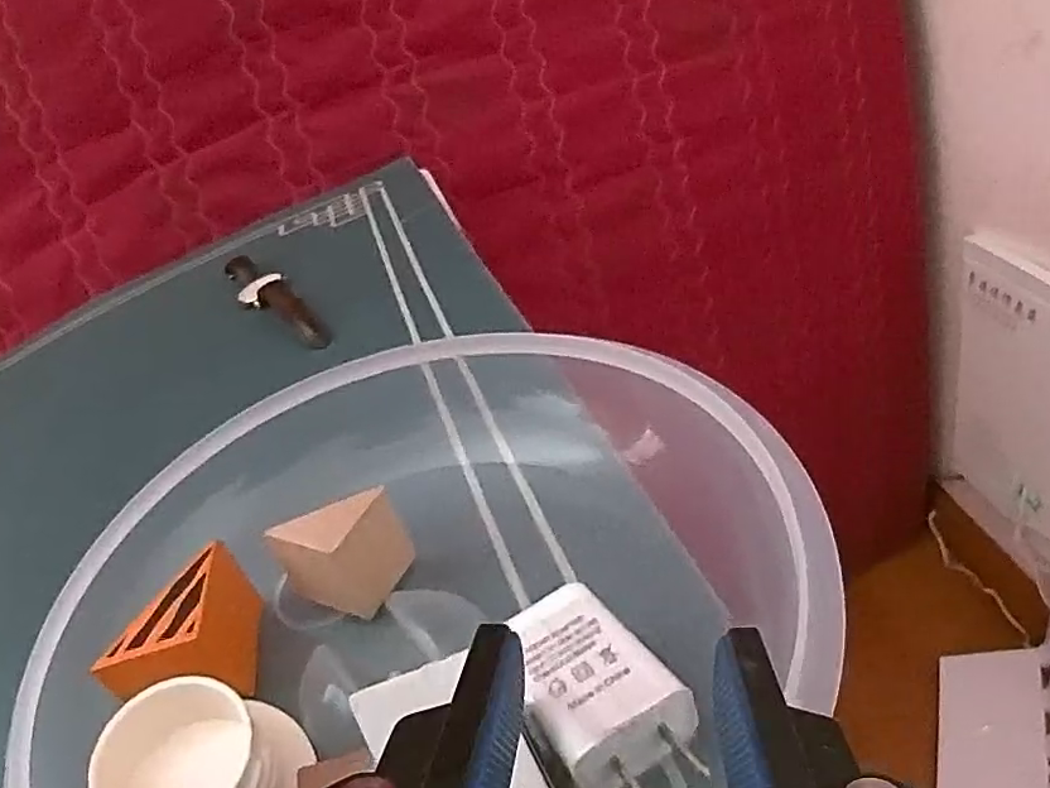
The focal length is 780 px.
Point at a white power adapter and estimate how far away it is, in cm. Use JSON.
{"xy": [606, 702], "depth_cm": 15.5}
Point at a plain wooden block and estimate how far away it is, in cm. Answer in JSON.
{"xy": [346, 555], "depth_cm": 19.8}
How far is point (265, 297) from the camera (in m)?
0.396
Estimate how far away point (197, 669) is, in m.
0.182
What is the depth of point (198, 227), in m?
0.549
